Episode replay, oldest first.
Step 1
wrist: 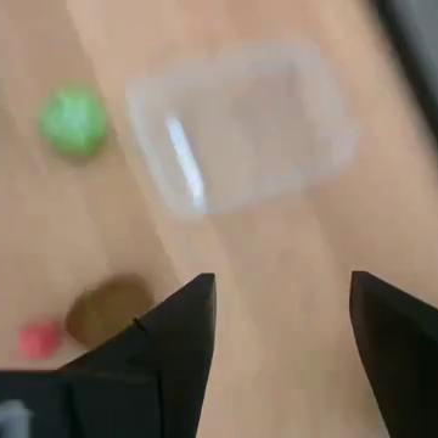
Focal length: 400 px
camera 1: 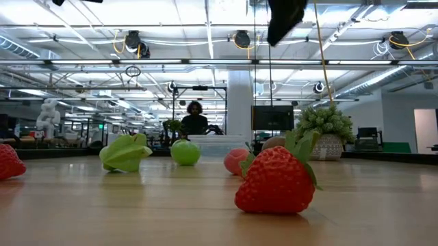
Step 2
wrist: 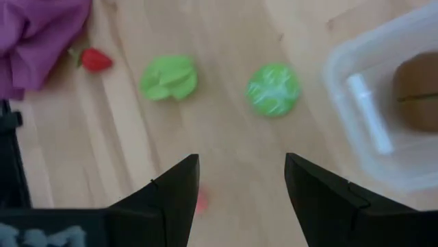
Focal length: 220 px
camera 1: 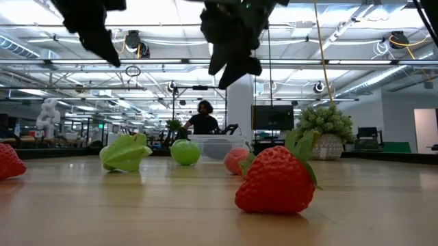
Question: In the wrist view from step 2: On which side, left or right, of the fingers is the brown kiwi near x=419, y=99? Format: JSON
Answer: {"answer": "right"}

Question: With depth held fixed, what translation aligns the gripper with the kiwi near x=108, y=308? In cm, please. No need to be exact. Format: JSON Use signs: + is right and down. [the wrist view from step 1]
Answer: {"right_cm": -11, "down_cm": 10}

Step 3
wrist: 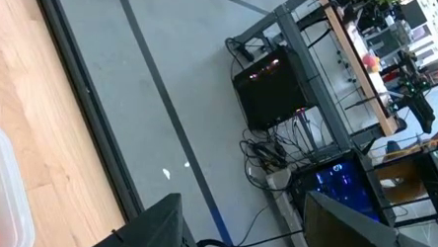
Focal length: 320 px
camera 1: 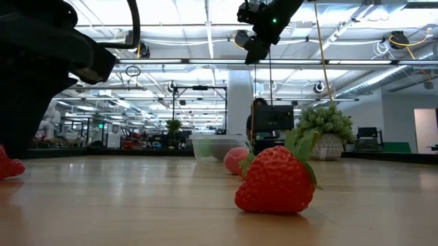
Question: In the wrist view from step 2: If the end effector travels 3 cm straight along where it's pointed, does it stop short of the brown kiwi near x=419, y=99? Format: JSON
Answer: {"answer": true}

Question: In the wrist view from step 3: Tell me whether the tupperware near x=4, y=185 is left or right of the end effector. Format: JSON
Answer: {"answer": "left"}

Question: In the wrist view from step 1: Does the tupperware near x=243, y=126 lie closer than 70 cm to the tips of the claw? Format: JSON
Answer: {"answer": true}

